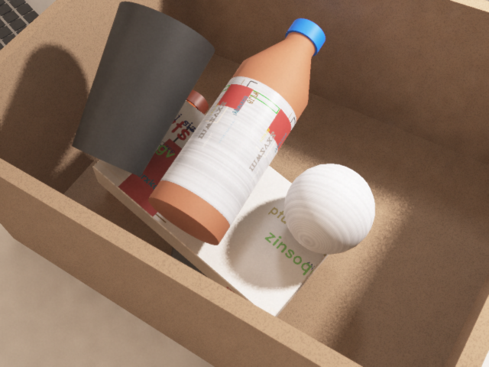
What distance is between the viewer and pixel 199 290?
344 millimetres

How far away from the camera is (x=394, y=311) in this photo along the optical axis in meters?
0.50

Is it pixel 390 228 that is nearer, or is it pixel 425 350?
pixel 425 350

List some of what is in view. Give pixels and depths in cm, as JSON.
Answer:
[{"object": "ball", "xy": [329, 209], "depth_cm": 41.6}]

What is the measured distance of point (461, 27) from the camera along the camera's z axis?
0.47 m

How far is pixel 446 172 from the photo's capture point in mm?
567

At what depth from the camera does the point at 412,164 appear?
0.58 m

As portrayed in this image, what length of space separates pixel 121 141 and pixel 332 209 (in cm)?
15.7

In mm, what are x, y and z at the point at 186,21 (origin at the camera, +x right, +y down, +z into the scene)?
(-63, -174, 652)

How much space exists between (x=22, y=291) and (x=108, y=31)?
24.7 centimetres

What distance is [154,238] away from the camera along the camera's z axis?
22.00 inches

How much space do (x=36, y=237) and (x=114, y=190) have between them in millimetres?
78

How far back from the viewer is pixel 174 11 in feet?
2.06

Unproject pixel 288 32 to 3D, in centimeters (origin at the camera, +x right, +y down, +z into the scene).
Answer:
(3.5, -12.2, 48.8)

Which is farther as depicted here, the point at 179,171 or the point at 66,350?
the point at 66,350

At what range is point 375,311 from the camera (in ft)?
1.64

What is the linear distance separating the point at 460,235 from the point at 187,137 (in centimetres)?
25.2

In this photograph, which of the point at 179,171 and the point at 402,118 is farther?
the point at 402,118
